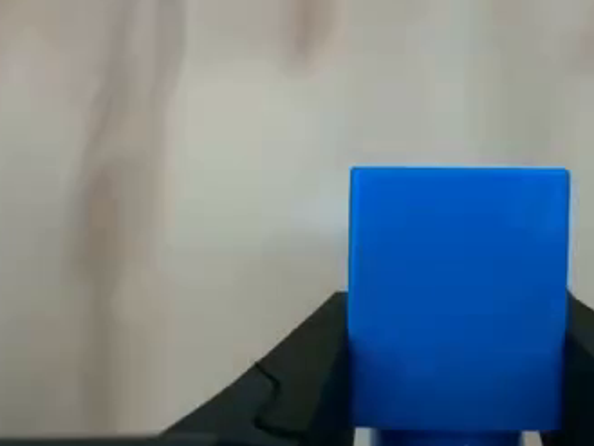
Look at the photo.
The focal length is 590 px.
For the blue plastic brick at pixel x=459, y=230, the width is 3 cm.
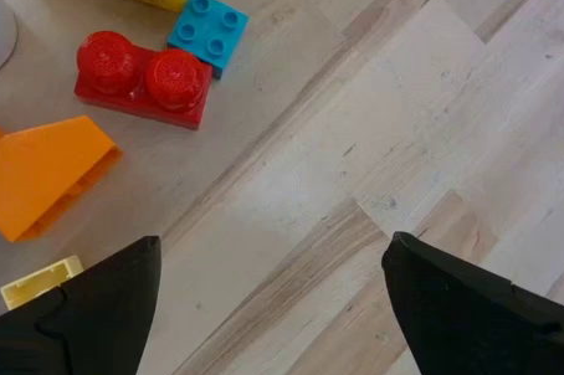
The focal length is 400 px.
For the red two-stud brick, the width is 3 cm.
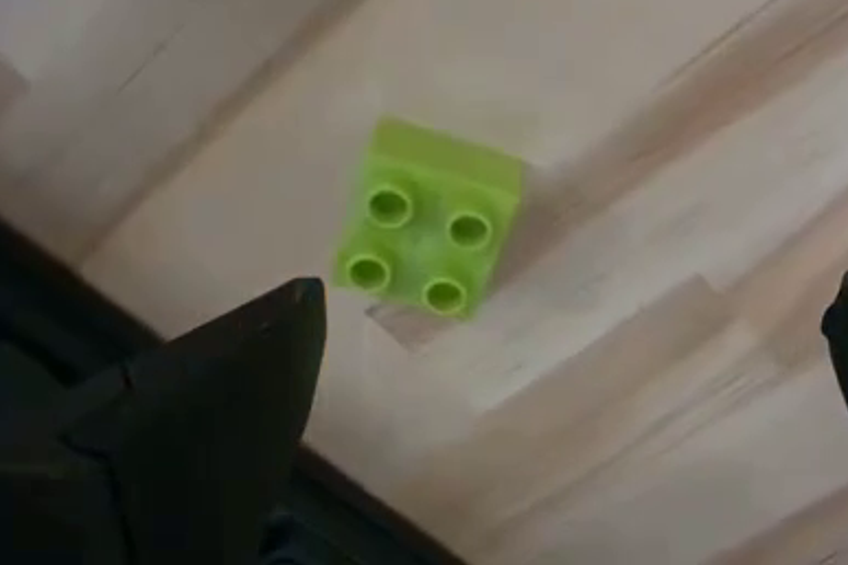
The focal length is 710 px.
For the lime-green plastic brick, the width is 3 cm.
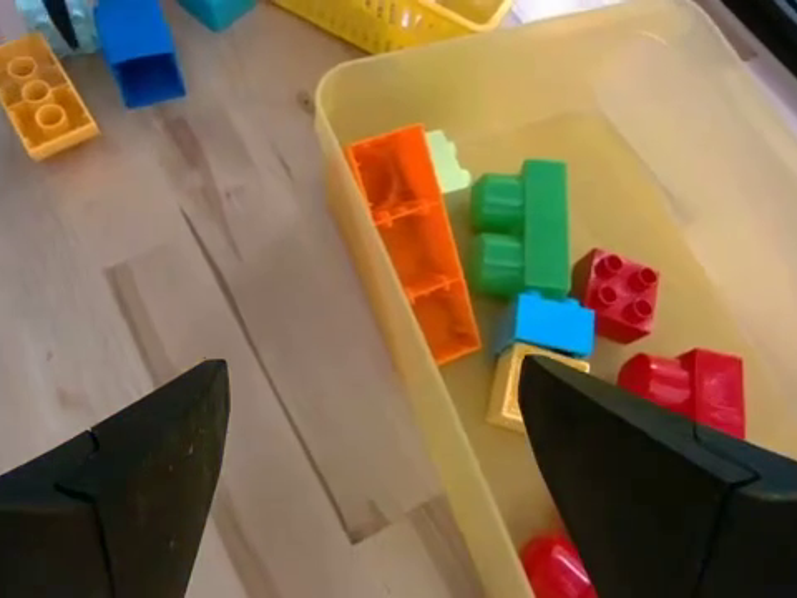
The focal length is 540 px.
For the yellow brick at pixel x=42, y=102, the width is 3 cm.
